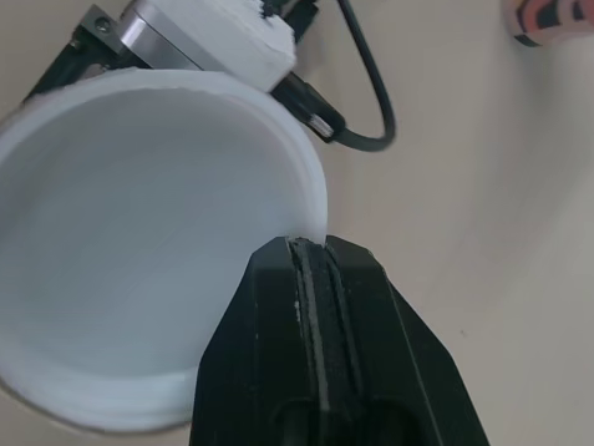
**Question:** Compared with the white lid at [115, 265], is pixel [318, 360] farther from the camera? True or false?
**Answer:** False

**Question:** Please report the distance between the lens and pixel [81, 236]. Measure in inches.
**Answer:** Roughly 3.6 inches

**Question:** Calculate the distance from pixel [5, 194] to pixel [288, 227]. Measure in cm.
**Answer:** Roughly 5.2 centimetres

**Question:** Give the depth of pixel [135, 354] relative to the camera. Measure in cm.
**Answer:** Roughly 9.8 centimetres

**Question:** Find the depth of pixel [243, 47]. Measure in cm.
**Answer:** Roughly 9.9 centimetres

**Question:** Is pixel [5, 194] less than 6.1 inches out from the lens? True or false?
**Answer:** True

